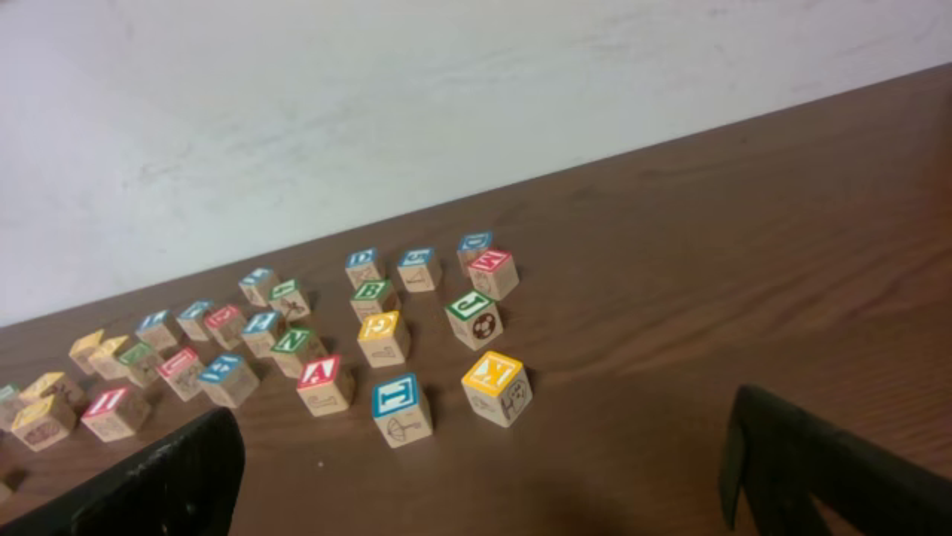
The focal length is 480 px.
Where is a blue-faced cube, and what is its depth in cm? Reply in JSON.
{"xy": [229, 381], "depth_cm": 38.7}
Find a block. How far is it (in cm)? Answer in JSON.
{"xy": [497, 387], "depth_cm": 29.1}
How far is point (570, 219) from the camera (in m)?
0.500
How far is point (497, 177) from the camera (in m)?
0.615
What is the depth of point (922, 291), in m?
0.301
